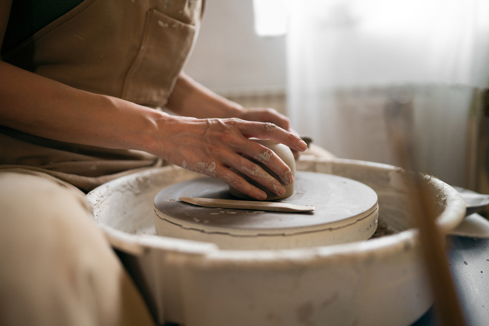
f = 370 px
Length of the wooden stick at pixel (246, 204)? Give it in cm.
~15.8 centimeters.
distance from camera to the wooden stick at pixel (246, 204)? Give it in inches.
~16.6 inches.
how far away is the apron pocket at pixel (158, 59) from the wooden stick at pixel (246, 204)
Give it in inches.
~10.9 inches.
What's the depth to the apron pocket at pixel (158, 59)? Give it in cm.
~55.4 centimeters.
